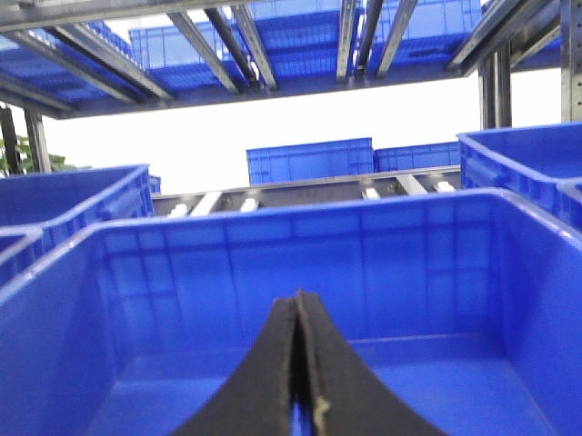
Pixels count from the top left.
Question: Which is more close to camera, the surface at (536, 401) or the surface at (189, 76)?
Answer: surface at (536, 401)

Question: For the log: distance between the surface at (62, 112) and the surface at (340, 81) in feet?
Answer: 4.3

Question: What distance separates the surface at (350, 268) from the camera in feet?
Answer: 1.5

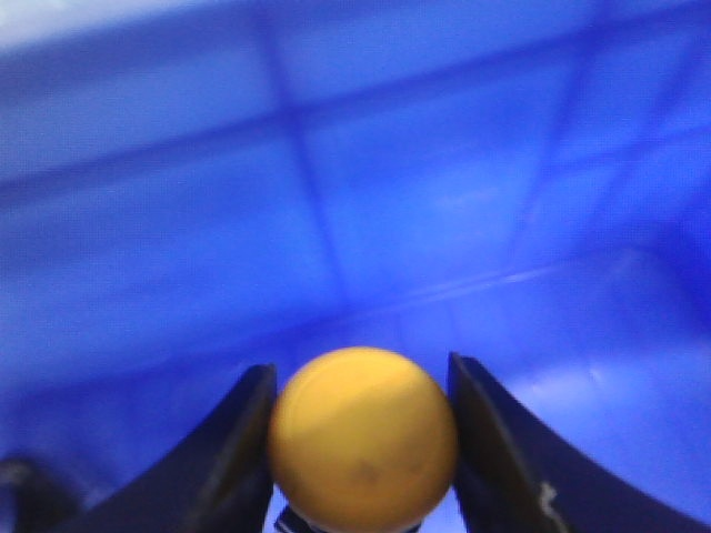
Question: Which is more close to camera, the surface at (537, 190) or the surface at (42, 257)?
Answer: surface at (42, 257)

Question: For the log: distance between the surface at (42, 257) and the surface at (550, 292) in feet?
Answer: 0.6

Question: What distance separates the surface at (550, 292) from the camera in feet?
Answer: 0.7

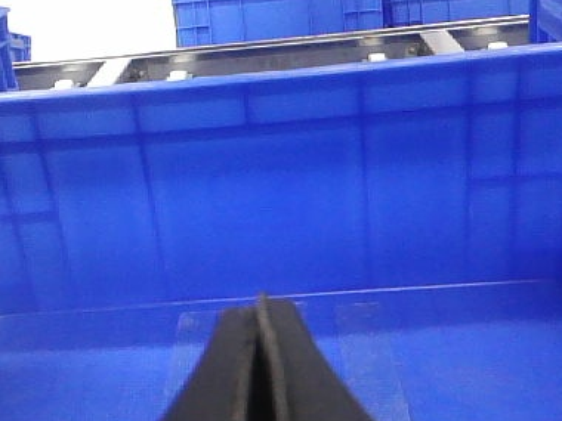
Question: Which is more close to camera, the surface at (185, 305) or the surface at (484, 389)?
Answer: surface at (484, 389)

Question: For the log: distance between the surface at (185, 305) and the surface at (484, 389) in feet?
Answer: 0.7

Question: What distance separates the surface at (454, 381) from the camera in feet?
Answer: 1.4

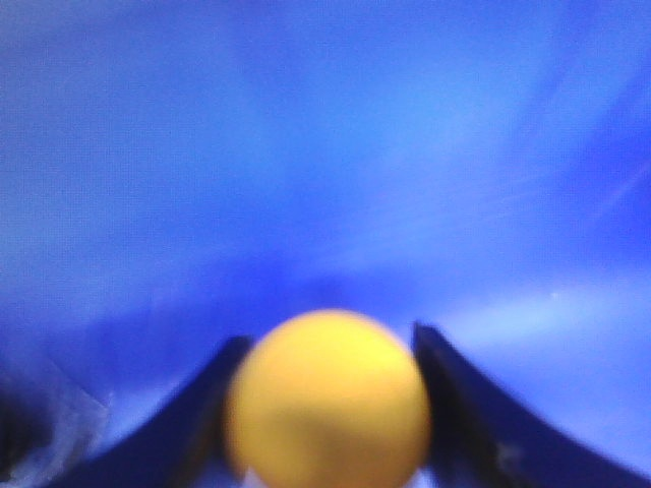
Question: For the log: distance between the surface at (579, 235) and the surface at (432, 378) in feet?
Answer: 0.4

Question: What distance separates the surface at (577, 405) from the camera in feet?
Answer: 0.5

